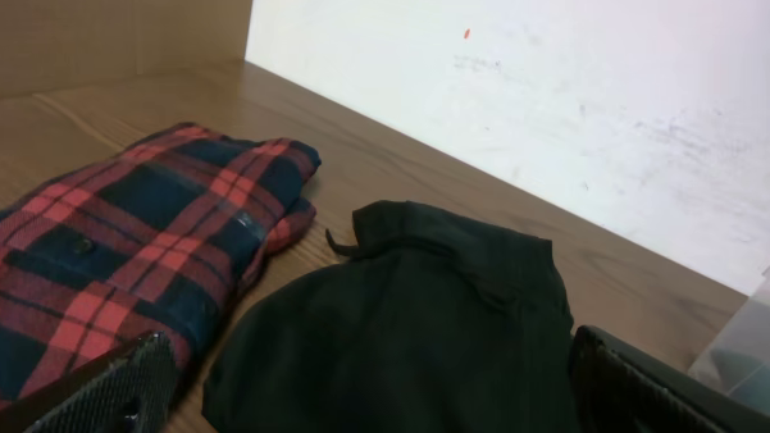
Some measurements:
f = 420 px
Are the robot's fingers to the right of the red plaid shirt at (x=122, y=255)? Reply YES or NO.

YES

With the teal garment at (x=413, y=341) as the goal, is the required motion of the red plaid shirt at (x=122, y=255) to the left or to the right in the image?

right

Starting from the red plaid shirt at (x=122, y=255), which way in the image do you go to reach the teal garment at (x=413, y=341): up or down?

down

